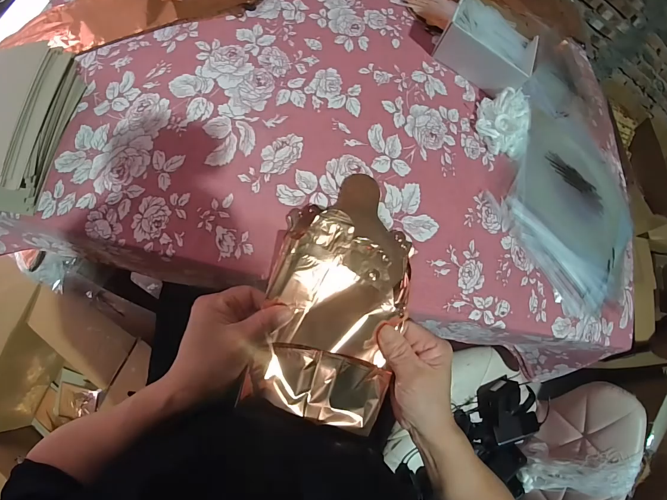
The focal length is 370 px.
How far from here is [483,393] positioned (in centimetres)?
67.0

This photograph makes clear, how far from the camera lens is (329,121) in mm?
374

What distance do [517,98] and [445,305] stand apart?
27.9cm

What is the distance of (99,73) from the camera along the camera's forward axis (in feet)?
1.08

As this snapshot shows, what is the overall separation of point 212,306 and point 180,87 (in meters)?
0.24

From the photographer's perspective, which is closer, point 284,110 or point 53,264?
point 284,110

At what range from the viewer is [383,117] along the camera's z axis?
0.39 meters

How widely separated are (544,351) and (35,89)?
0.82 meters

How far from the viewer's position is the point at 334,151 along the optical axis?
366mm

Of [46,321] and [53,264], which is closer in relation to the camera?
[53,264]

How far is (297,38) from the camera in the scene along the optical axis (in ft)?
1.29

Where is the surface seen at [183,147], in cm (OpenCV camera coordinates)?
(-14.5, -10.3, 33.1)

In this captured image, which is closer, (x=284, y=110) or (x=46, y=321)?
(x=284, y=110)

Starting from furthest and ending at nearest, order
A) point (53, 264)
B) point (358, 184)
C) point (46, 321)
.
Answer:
point (46, 321), point (53, 264), point (358, 184)

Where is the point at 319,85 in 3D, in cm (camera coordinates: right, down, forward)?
(-0.9, -18.4, 38.2)

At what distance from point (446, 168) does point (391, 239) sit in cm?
11.5

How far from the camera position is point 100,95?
0.32 m

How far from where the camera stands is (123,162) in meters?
0.31

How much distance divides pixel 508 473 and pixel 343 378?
2.072 feet

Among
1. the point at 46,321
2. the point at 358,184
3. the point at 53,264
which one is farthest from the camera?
the point at 46,321

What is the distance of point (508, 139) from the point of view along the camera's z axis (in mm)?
406

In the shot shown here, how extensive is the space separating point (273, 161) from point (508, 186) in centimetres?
28.0

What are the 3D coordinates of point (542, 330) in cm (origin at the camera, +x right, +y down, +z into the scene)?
(25.1, 9.1, 37.4)
